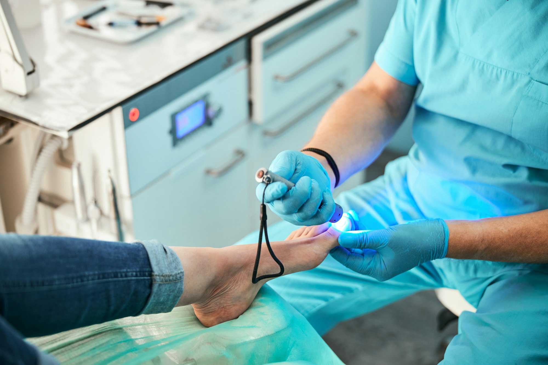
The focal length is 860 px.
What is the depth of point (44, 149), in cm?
146.0
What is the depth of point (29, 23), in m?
1.591
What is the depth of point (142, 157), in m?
1.459
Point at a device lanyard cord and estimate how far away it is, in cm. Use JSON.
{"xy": [268, 246], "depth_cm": 118.7}
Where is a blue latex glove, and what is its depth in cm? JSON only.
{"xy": [392, 247], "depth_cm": 119.5}
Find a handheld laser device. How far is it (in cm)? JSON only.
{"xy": [274, 178], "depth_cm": 110.3}
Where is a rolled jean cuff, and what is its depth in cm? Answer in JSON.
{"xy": [163, 278], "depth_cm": 109.2}
